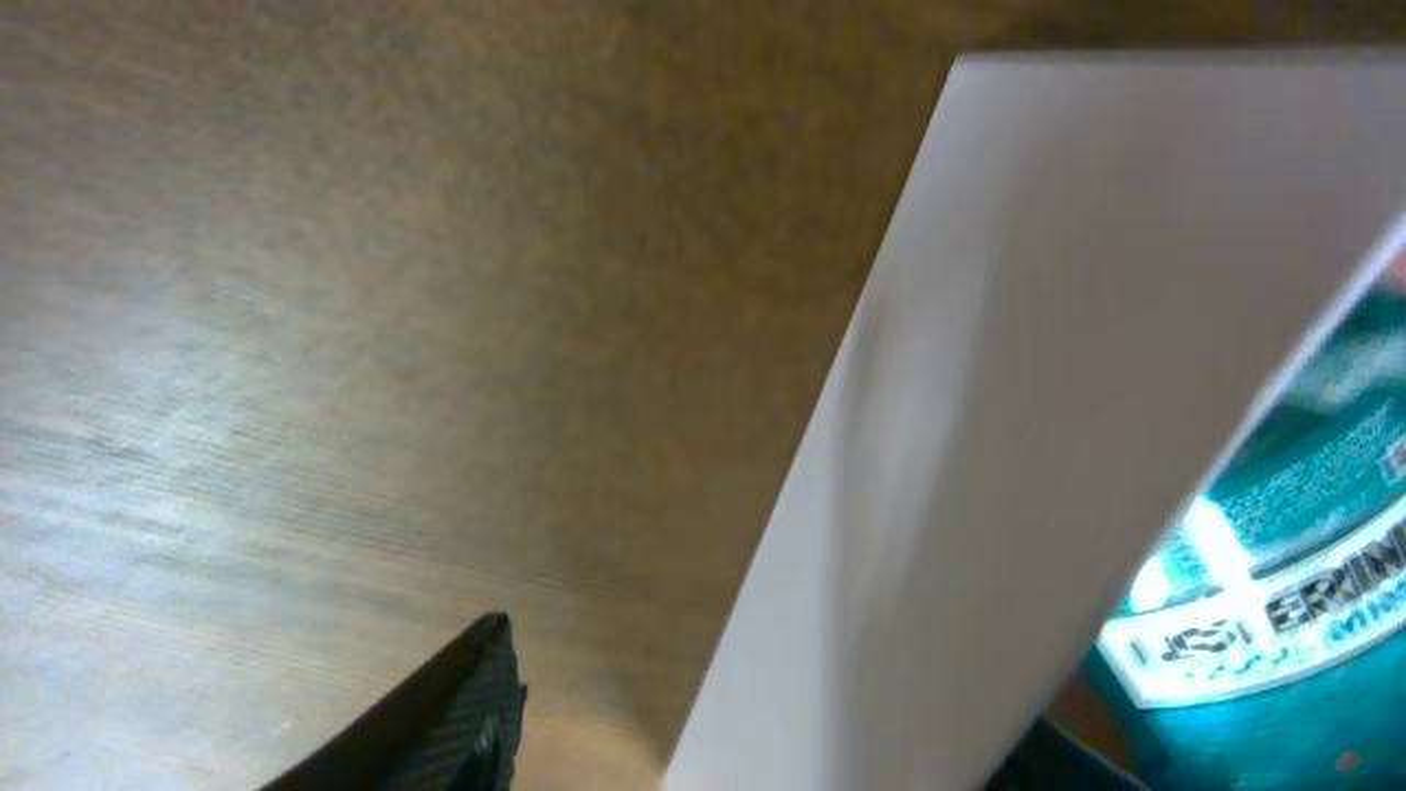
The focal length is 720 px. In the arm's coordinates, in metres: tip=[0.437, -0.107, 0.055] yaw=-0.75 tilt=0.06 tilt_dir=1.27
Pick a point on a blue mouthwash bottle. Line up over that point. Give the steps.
Blue mouthwash bottle: pixel (1246, 660)
Where the gripper would land: (709, 439)
Offset right in the image ≈ 0.098 m
Offset up in the image ≈ -0.024 m
Image right, in the arm's axes = (cos(yaw), sin(yaw)) = (cos(-0.75), sin(-0.75)) = (0.732, -0.682)
Image up, in the arm's axes = (-sin(yaw), cos(yaw)) = (0.682, 0.732)
Move = offset right × image right + offset up × image up = 0.098 × (0.732, -0.682) + (-0.024) × (0.682, 0.732) = (0.055, -0.084) m
Target = tip + move = (0.437, -0.107) + (0.055, -0.084) = (0.492, -0.191) m
Length of the move = √(0.055² + (-0.084)²) = 0.100 m
Lined up before moving (within 0.02 m)? 0.100 ≥ 0.02, so no
